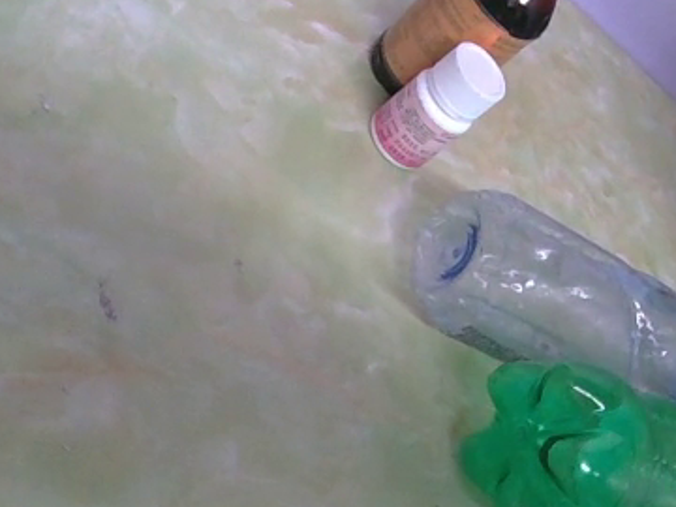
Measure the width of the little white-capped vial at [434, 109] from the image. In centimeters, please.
2.7 cm
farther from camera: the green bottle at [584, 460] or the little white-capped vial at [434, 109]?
the little white-capped vial
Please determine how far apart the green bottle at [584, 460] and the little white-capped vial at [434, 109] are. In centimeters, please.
13.6 cm
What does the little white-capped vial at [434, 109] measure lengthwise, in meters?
0.056 m
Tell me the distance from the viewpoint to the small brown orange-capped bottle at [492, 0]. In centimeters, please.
27.0 cm
